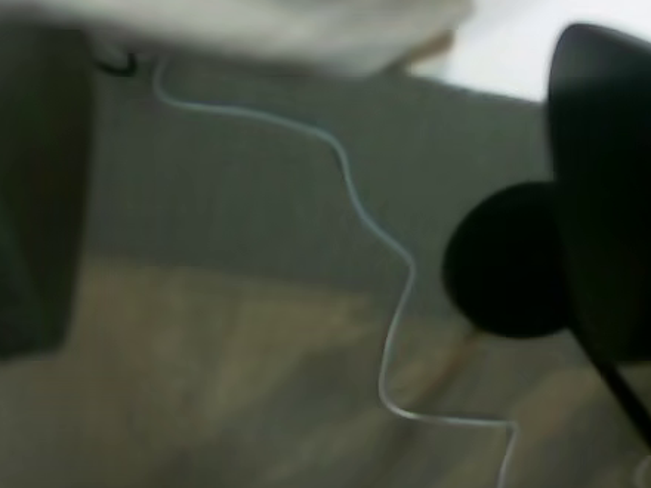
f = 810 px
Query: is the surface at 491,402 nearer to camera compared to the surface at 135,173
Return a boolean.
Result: false
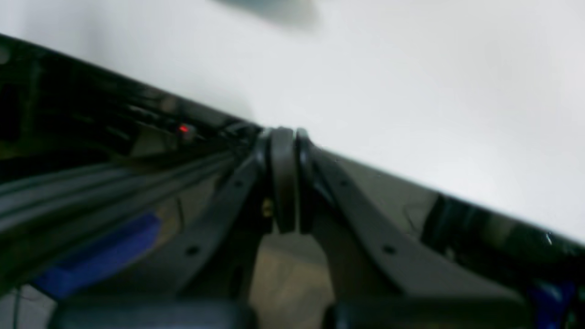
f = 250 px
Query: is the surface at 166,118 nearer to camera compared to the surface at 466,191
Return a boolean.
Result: false
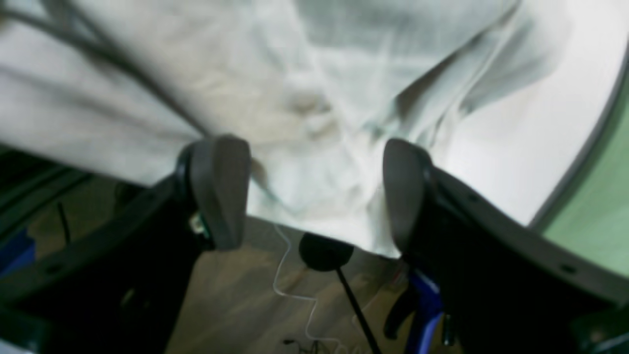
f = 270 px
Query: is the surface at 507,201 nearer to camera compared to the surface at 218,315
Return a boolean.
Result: true
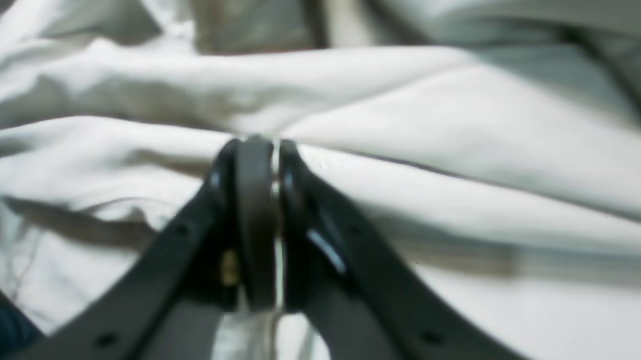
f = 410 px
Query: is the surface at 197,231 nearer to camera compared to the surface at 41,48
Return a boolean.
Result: true
